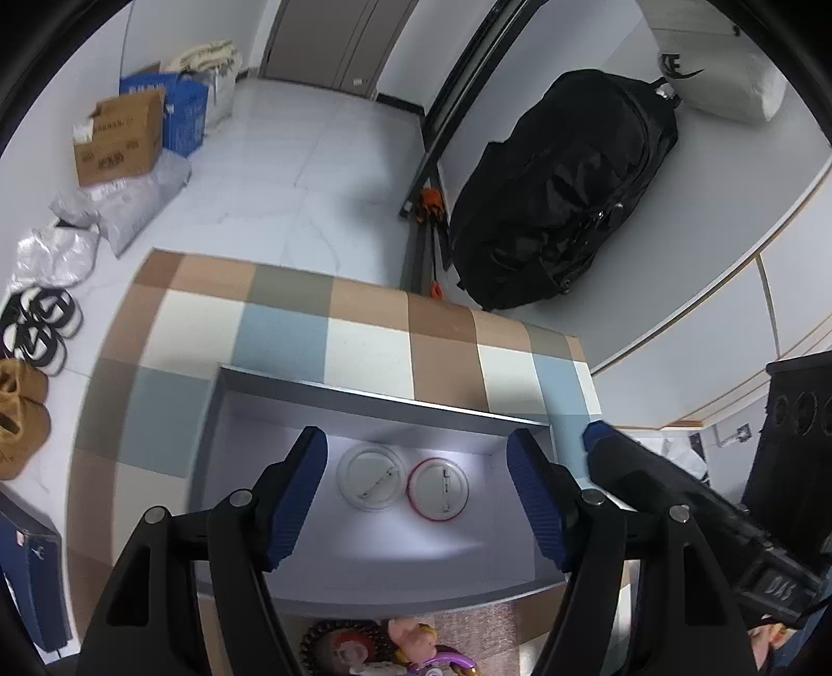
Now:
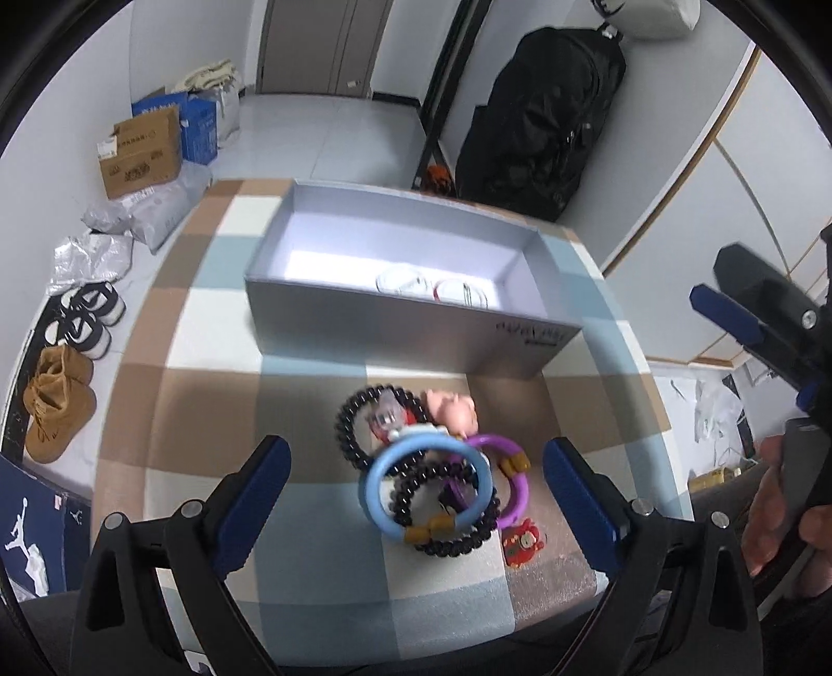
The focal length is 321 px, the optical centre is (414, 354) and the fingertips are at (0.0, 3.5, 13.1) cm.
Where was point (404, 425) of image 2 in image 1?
[362, 664]
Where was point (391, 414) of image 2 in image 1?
[350, 652]
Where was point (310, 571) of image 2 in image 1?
out of view
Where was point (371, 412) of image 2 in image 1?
[333, 646]
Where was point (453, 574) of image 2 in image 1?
out of view
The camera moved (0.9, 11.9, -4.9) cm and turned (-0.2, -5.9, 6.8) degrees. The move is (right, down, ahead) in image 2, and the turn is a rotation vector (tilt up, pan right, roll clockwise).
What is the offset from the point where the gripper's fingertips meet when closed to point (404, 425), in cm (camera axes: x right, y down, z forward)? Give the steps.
Match in image 1: (362, 664)
Lens distortion: too large to triangulate
Depth by eye ≈ 15.6 cm
Right of the camera = (x - centre x) × depth / focal length = (404 - 414) × 15.6 / 321 = -0.5 cm
Down from the camera = (y - centre y) × depth / focal length = (425 - 354) × 15.6 / 321 = 3.5 cm
From the fingertips = (right, down, depth) - fingertips = (-0.5, 3.5, 15.6) - (0.0, 3.5, 13.1) = (-0.5, 0.0, 2.5) cm
Would closing now pinch that exact spot? no
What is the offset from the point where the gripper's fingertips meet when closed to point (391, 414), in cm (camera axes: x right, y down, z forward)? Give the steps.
Match in image 1: (350, 652)
Lens distortion: too large to triangulate
Depth by eye ≈ 15.6 cm
Right of the camera = (x - centre x) × depth / focal length = (391 - 414) × 15.6 / 321 = -1.1 cm
Down from the camera = (y - centre y) × depth / focal length = (414 - 354) × 15.6 / 321 = 2.9 cm
From the fingertips = (right, down, depth) - fingertips = (-1.1, 2.9, 15.6) - (0.0, 3.5, 13.1) = (-1.1, -0.6, 2.5) cm
Would closing now pinch that exact spot? no
